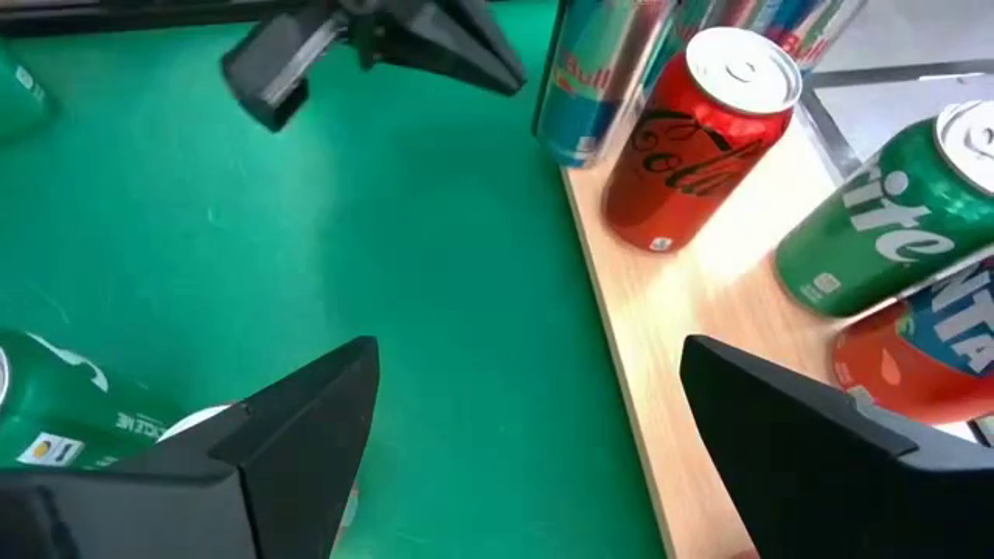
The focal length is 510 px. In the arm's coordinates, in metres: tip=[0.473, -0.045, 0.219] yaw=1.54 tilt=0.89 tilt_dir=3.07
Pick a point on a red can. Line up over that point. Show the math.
Red can: at (716, 117)
Going straight down, the gripper lands at: (491, 491)
Gap right in the picture ≈ 0.091 m
Gap up in the picture ≈ 0.136 m
Picture right, in the arm's axes = (cos(yaw), sin(yaw)) = (cos(1.54), sin(1.54)) = (0.031, 1.000)
Picture up, in the arm's axes = (-sin(yaw), cos(yaw)) = (-1.000, 0.031)
Move = gap right × picture right + gap up × picture up = 0.091 × (0.031, 1.000) + 0.136 × (-1.000, 0.031) = (-0.133, 0.095) m
New position = tip + move = (0.473, -0.045) + (-0.133, 0.095) = (0.340, 0.050) m
Length of the move = √((-0.133)² + 0.095²) = 0.163 m
Lined up before the move (within 0.02 m)? 0.163 ≥ 0.02, so no
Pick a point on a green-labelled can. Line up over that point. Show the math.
Green-labelled can: at (906, 219)
Going straight down, the gripper lands at: (491, 491)
Gap right in the picture ≈ 0.193 m
Gap up in the picture ≈ 0.107 m
Picture right, in the arm's axes = (cos(yaw), sin(yaw)) = (cos(1.54), sin(1.54)) = (0.031, 1.000)
Picture up, in the arm's axes = (-sin(yaw), cos(yaw)) = (-1.000, 0.031)
Move = gap right × picture right + gap up × picture up = 0.193 × (0.031, 1.000) + 0.107 × (-1.000, 0.031) = (-0.101, 0.196) m
New position = tip + move = (0.473, -0.045) + (-0.101, 0.196) = (0.372, 0.151) m
Length of the move = √((-0.101)² + 0.196²) = 0.220 m
Lined up before the move (within 0.02 m)? 0.220 ≥ 0.02, so no
